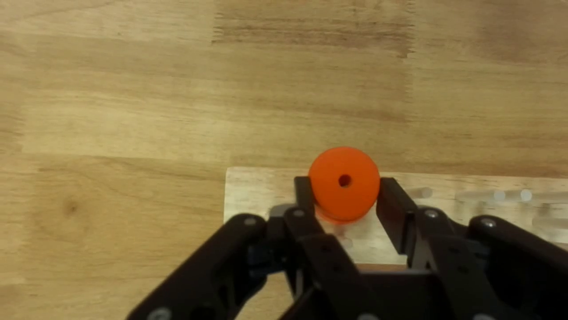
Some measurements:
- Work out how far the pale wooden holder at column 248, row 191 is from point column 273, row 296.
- Around 64 millimeters.
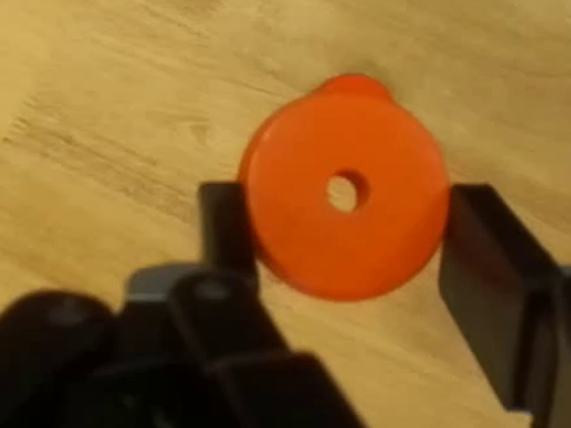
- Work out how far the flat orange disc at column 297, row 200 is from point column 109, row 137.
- Around 238 millimeters.
